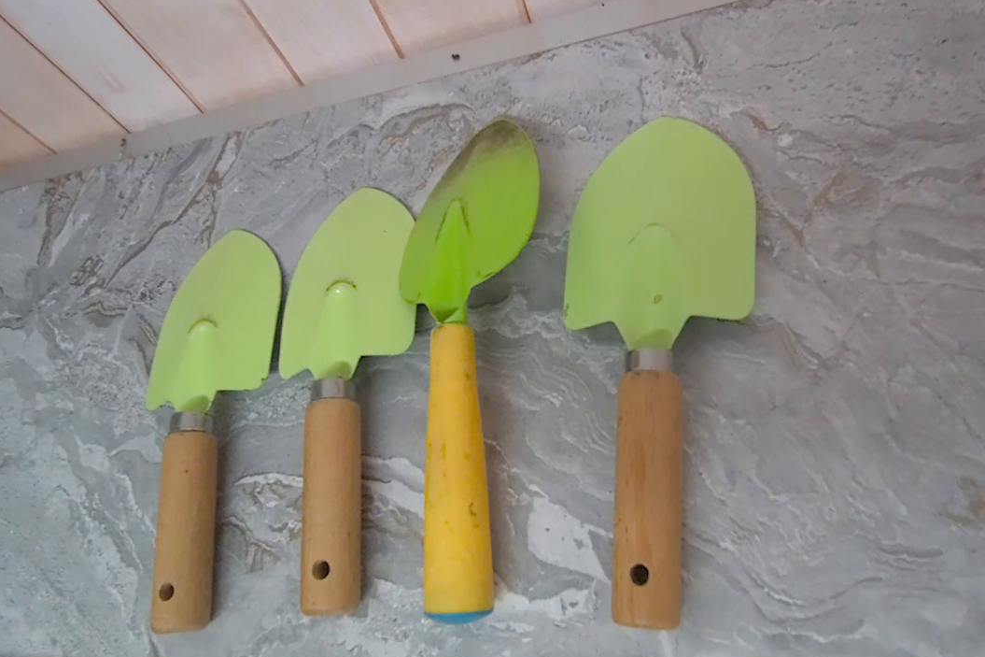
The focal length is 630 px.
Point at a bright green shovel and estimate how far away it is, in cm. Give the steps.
Location: (660, 263)
Edge pixels: (637, 626), (671, 119)
Size in the image = sqrt((671 - 637)**2 + (626 - 119)**2) = 508 px
Actual size ~ 18.9 cm
Depth = focal length * actual size / size in the image = 630 * 18.9 / 508 = 23.4 cm
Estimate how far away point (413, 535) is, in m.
0.254
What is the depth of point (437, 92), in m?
0.314
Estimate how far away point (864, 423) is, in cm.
21.1
